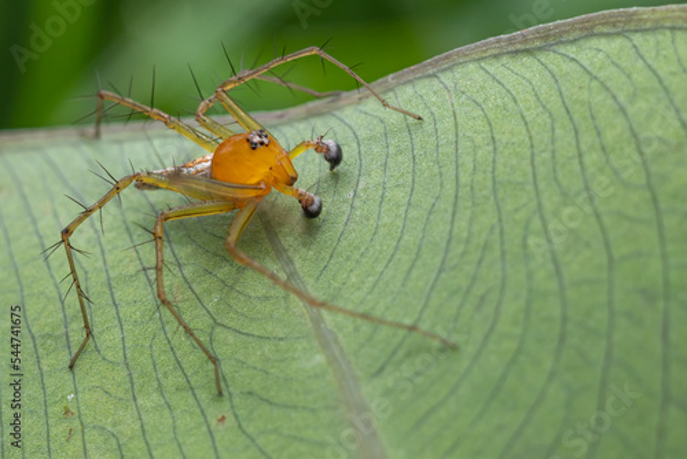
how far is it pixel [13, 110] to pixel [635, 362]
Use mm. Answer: 30
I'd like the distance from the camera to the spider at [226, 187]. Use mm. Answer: 35
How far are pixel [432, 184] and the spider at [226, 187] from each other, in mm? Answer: 8
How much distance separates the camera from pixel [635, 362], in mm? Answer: 25
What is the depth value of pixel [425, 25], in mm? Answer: 42
